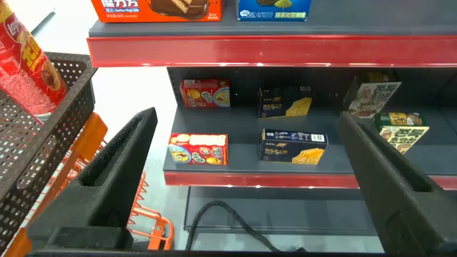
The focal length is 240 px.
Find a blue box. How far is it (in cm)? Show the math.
Pixel: (254, 10)
Endpoints: (237, 10), (308, 10)
Apparent span = 308 − 237 = 71 px
True span ≈ 9.0 cm
Depth = focal length × true span / apparent span = 240 × 9.0 / 71 = 30.4 cm
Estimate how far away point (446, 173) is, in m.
0.642
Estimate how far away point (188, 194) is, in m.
0.989
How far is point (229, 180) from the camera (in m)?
0.640
